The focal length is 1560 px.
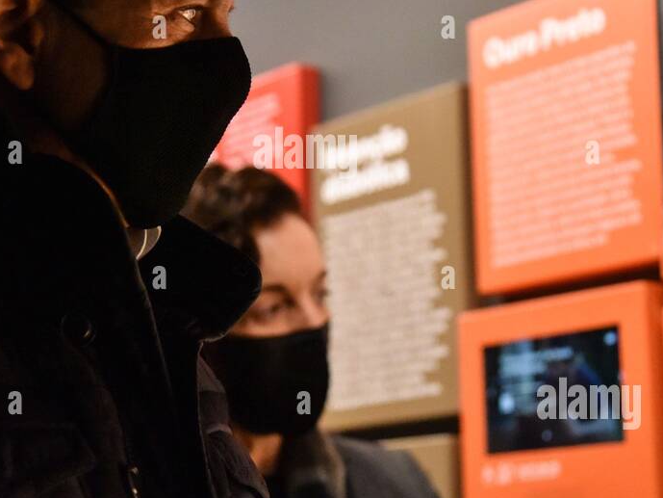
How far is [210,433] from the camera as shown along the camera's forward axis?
128cm

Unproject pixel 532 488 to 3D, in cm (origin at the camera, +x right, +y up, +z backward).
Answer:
(37, -44, -292)

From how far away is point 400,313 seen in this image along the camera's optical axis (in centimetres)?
324

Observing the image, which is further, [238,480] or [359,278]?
[359,278]

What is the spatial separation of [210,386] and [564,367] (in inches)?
65.9

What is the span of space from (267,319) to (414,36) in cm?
74

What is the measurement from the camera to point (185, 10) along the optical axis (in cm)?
130

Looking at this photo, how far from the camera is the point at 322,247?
339 centimetres

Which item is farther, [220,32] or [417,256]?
[417,256]

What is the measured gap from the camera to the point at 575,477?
9.30 ft

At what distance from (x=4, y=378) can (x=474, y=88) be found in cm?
207

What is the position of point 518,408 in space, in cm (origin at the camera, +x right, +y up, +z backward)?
(35, -30, -299)

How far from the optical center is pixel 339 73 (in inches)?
135

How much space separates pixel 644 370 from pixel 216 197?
0.90 meters

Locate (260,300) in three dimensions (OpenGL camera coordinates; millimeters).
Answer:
(-135, -96, -2958)

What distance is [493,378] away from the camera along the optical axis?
3031 millimetres

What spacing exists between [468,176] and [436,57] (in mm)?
273

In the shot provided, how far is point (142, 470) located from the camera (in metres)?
1.21

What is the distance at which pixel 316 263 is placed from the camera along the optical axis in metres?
3.23

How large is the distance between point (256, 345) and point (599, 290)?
2.04ft

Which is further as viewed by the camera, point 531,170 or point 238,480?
point 531,170
